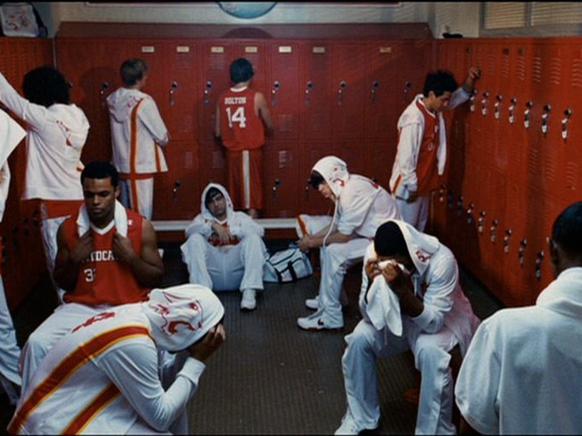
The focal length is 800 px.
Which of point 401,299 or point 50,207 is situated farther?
point 50,207

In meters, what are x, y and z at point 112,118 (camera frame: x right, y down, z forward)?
(-1.21, -0.68, 5.48)

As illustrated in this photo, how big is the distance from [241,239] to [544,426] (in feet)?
10.7

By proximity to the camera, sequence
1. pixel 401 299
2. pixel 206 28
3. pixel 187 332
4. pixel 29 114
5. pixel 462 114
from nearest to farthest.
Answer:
pixel 187 332, pixel 401 299, pixel 29 114, pixel 462 114, pixel 206 28

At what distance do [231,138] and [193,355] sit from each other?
398cm

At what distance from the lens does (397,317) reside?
9.20ft

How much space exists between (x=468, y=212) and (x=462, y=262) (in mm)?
325

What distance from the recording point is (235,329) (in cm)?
403

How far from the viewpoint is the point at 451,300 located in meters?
2.96

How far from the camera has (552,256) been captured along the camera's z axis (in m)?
1.75

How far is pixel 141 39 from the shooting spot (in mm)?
6106

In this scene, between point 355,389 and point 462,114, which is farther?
point 462,114

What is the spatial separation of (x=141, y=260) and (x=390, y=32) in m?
4.10

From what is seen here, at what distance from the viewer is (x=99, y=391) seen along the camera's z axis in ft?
7.01

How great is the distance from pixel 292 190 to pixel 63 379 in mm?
4127

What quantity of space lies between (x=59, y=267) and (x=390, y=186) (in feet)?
7.91

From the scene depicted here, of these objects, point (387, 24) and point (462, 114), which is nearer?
point (462, 114)

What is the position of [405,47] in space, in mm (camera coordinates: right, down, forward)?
(885, -1317, 6182)

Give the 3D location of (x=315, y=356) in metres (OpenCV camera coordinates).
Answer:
(0.11, 0.62, 3.59)

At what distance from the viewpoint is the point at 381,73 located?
6212 millimetres

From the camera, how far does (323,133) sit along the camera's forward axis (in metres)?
6.24

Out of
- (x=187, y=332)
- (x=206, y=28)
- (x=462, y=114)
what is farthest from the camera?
(x=206, y=28)

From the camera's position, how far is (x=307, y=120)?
6.22 meters
